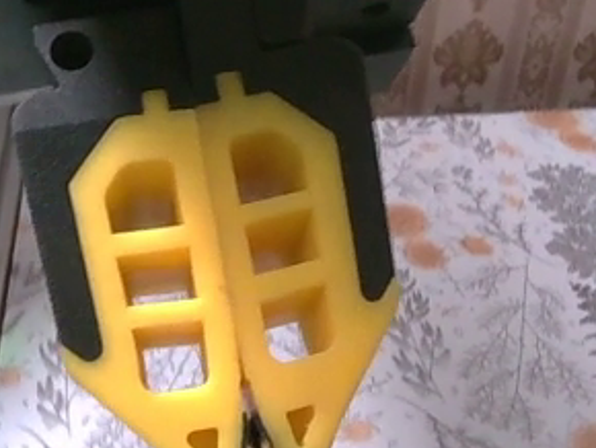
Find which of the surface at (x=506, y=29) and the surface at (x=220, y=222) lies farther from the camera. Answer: the surface at (x=506, y=29)
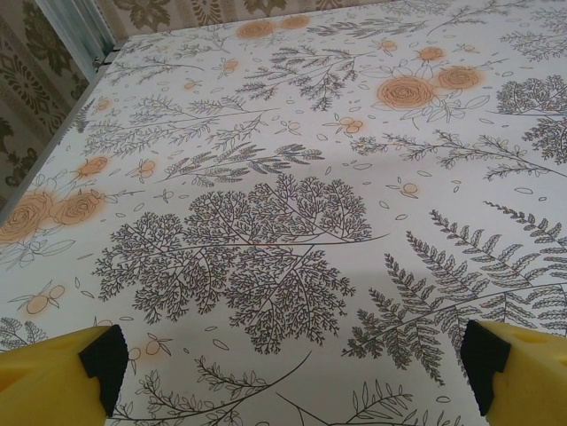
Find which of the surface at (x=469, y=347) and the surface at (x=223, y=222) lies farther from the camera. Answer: the surface at (x=223, y=222)
